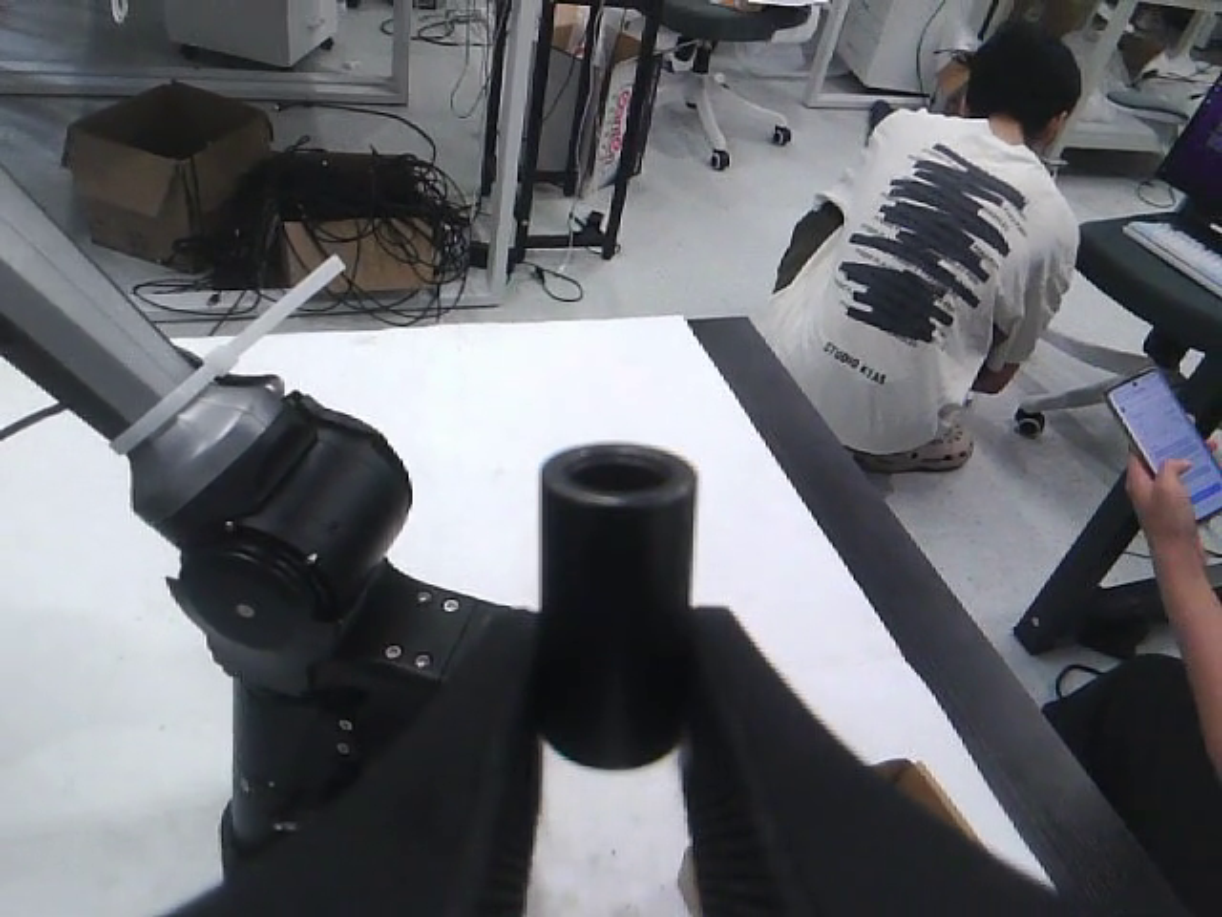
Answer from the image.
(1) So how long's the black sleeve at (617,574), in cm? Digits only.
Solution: 3.7
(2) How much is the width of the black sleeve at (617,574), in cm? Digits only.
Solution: 1.7
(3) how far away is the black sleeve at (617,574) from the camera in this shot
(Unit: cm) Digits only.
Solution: 10.1
